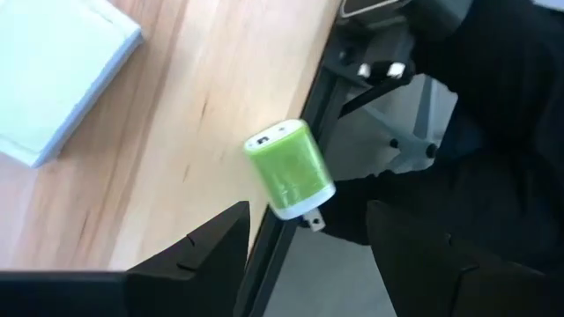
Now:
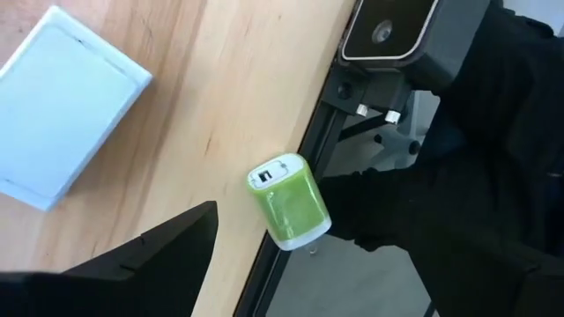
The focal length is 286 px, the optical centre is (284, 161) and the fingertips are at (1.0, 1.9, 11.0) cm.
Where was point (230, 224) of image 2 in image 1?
[228, 193]
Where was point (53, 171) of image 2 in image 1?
[38, 123]
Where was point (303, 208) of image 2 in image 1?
[303, 171]
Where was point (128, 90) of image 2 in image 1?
[116, 39]
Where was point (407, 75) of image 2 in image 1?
[410, 23]
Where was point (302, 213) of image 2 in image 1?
[302, 177]
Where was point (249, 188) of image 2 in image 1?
[246, 152]
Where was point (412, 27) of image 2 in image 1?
out of view
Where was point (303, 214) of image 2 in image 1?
[303, 178]
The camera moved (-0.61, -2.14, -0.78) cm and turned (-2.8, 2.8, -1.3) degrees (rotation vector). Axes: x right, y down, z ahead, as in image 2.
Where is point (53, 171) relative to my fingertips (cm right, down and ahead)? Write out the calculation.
Match in image 1: (38, 123)
Lens distortion: small
With the camera's turn undone = (38, 123) rotated by (2.8, -2.8, 1.3) degrees = (11, 101)
Disparity in y = 101 - 171 = -70 px
Pixels from centre = 101 - 161 = -60 px
Depth = (focal length * move down - pixels from centre * move ahead) / disparity = (286 * (-2.14) - (-60) * (-0.78)) / (-70) = (-612.04 - 46.8) / (-70) = -658.84 / (-70) = 9.4 cm
Right of the camera = (x - centre x) * depth / focal length = (53 - 284) * 9.4 / 286 = -7.6 cm
Down from the camera = (y - centre y) * depth / focal length = (171 - 161) * 9.4 / 286 = 0.3 cm
From the fingertips = (right, down, depth) - fingertips = (-7.6, 0.3, 9.4) - (1.0, 1.9, 11.0) = (-8.6, -1.6, -1.6) cm
If I closed now, would that point be between the fingertips? no
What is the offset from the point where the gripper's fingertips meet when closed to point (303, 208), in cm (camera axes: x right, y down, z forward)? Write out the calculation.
Match in image 1: (303, 171)
Lens distortion: small
With the camera's turn undone = (303, 171) rotated by (2.8, -2.8, 1.3) degrees = (289, 157)
Disparity in y = 157 - 208 = -51 px
Pixels from centre = 157 - 161 = -4 px
Depth = (focal length * move down - pixels from centre * move ahead) / disparity = (286 * (-2.14) - (-4) * (-0.78)) / (-51) = (-612.04 - 3.12) / (-51) = -615.16 / (-51) = 12.1 cm
Right of the camera = (x - centre x) * depth / focal length = (303 - 284) * 12.1 / 286 = 0.8 cm
Down from the camera = (y - centre y) * depth / focal length = (208 - 161) * 12.1 / 286 = 2.0 cm
From the fingertips = (right, down, depth) - fingertips = (0.8, 2.0, 12.1) - (1.0, 1.9, 11.0) = (-0.2, 0.1, 1.1) cm
If I closed now, would that point be between the fingertips? maybe
